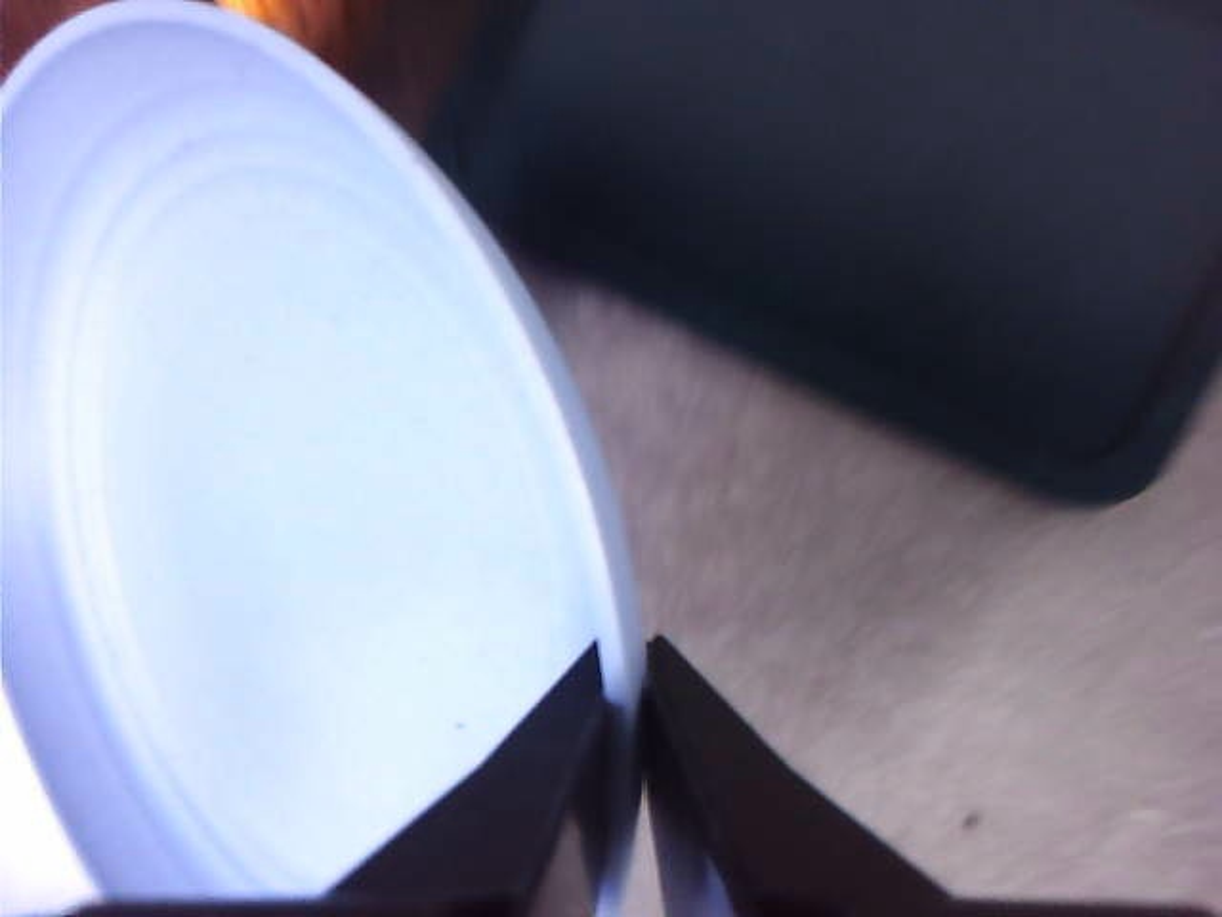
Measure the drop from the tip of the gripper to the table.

about 16.6 centimetres

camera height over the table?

about 28.7 centimetres

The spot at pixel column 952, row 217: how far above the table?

about 0.0 centimetres

